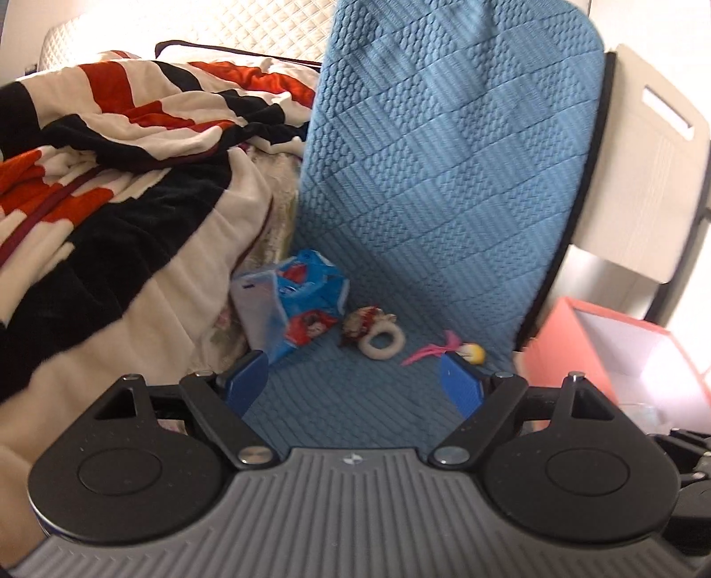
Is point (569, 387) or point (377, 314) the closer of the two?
point (569, 387)

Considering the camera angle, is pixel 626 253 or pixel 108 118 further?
pixel 626 253

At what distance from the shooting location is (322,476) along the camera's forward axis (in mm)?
55

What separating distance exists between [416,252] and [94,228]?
15.57 inches

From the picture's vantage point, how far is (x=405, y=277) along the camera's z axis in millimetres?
487

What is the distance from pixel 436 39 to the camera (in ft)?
1.066

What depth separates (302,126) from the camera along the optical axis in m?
0.673

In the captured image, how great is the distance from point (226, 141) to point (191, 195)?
15.8 cm

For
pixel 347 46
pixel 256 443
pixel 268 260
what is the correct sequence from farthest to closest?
pixel 268 260, pixel 347 46, pixel 256 443

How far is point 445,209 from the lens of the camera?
42.7cm

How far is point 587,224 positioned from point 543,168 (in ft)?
0.428

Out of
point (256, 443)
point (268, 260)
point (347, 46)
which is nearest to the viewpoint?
point (256, 443)

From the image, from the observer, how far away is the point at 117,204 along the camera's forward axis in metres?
0.267

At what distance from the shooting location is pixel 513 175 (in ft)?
1.288

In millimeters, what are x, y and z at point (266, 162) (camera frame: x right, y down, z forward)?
(-139, -196, 511)

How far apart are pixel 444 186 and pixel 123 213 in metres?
0.371

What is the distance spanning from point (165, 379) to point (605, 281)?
3.577ft

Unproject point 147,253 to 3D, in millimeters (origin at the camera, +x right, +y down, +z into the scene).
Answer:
(-168, -25, 241)

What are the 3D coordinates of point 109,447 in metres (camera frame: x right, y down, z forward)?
(-0.053, 0.036, 0.053)

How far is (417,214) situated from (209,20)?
1214 millimetres

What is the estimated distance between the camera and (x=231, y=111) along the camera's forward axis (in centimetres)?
54.5

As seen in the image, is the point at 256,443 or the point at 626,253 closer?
the point at 256,443

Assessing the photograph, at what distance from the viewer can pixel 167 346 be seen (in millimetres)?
226
